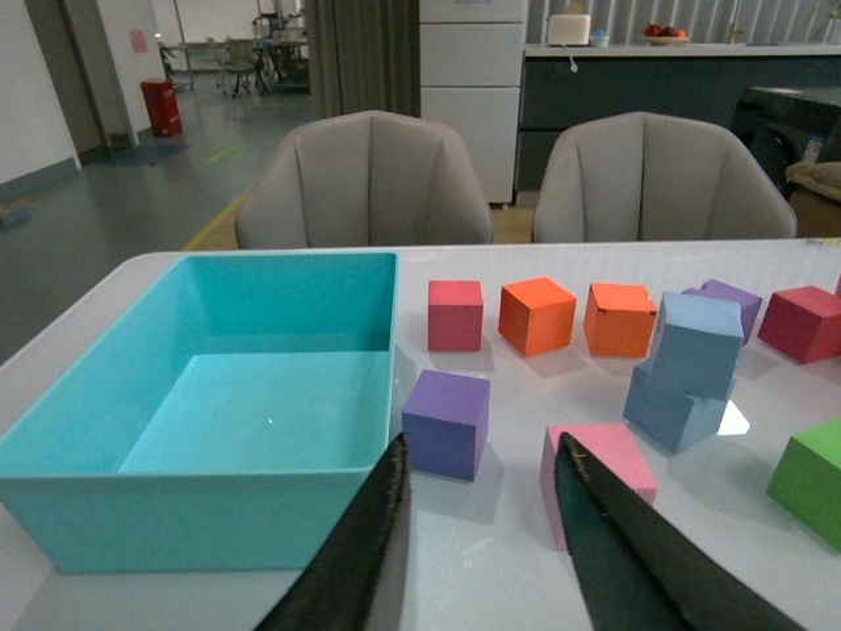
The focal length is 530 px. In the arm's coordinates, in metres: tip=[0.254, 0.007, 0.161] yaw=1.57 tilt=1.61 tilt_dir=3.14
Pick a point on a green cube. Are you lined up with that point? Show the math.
Green cube: at (804, 485)
Where the gripper would land if it went straight down: below the picture
Offset right in the picture ≈ 0.277 m
Offset up in the picture ≈ 0.196 m
Picture right, in the arm's axes = (cos(yaw), sin(yaw)) = (cos(1.57), sin(1.57)) = (0.001, 1.000)
Picture up, in the arm's axes = (-sin(yaw), cos(yaw)) = (-1.000, 0.001)
Move = offset right * picture right + offset up * picture up = 0.277 * (0.001, 1.000) + 0.196 * (-1.000, 0.001) = (-0.196, 0.277) m
Goal = tip + move = (0.254, 0.007) + (-0.196, 0.277) = (0.058, 0.284) m
Distance to move = sqrt((-0.196)^2 + 0.277^2) = 0.339 m
Lined up (within 0.02 m)? 0.339 >= 0.02, so no
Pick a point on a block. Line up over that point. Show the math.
Block: at (448, 406)
Where the gripper would land if it went straight down: below the picture
Offset right in the picture ≈ 0.021 m
Offset up in the picture ≈ 0.248 m
Picture right, in the arm's axes = (cos(yaw), sin(yaw)) = (cos(1.57), sin(1.57)) = (0.001, 1.000)
Picture up, in the arm's axes = (-sin(yaw), cos(yaw)) = (-1.000, 0.001)
Move = offset right * picture right + offset up * picture up = 0.021 * (0.001, 1.000) + 0.248 * (-1.000, 0.001) = (-0.248, 0.021) m
Goal = tip + move = (0.254, 0.007) + (-0.248, 0.021) = (0.006, 0.028) m
Distance to move = sqrt((-0.248)^2 + 0.021^2) = 0.249 m
Already lined up (within 0.02 m)? 0.249 >= 0.02, so no
